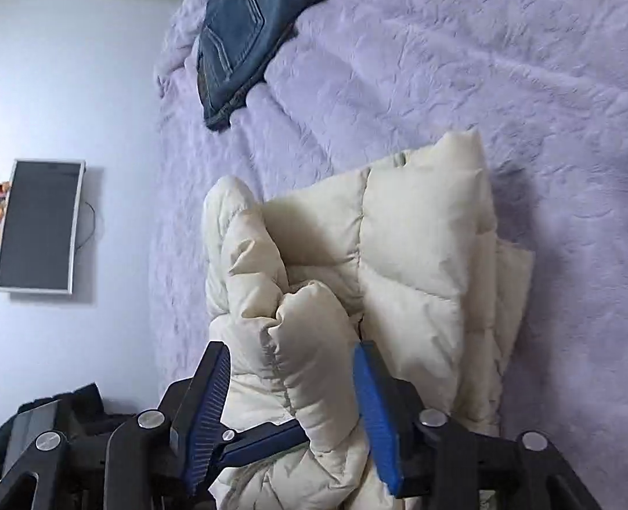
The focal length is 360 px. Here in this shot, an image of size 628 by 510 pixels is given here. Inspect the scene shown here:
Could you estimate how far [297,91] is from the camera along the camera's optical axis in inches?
13.60

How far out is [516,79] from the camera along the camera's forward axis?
0.495 ft

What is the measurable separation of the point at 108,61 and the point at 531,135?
2290 millimetres

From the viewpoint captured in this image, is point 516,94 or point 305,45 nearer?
point 516,94

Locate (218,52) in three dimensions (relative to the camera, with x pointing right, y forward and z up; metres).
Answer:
(-0.133, 0.443, 0.293)

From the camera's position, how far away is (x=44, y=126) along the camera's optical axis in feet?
4.66

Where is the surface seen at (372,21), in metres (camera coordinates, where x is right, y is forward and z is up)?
(0.053, 0.252, 0.196)

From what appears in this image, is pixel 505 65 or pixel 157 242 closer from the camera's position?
pixel 505 65

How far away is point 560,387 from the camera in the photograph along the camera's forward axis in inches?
4.94

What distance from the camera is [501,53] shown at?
6.17 inches

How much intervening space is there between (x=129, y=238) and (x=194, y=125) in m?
1.15

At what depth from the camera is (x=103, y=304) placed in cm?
149.5

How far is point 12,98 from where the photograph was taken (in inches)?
51.47

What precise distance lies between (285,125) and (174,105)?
762mm

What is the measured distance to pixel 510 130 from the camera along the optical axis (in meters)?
0.16

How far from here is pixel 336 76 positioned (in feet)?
0.96

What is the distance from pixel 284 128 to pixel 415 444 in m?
0.35

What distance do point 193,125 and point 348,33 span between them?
1.747 ft

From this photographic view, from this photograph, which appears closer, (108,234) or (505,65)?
(505,65)

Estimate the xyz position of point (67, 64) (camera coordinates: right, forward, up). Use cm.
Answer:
(-142.7, 150.6, 114.4)

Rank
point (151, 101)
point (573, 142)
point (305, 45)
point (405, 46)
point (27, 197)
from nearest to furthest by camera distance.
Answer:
point (573, 142) < point (405, 46) < point (305, 45) < point (27, 197) < point (151, 101)

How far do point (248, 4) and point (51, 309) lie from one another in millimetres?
1626

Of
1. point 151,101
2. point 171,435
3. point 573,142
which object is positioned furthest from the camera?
point 151,101
